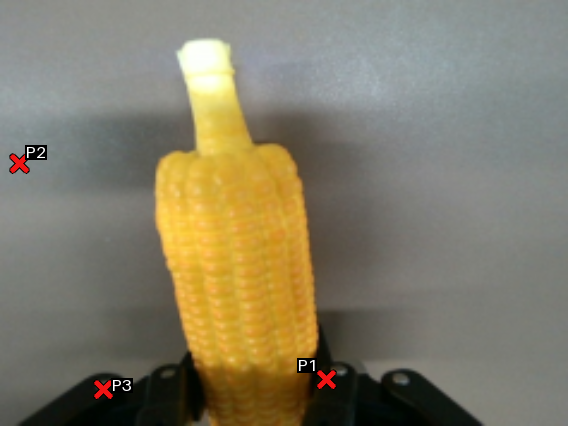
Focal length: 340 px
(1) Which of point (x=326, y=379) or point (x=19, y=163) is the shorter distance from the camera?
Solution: Point (x=326, y=379)
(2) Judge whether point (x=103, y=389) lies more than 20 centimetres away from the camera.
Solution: No
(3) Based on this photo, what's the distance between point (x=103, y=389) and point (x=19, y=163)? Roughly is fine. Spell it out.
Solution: Nine centimetres
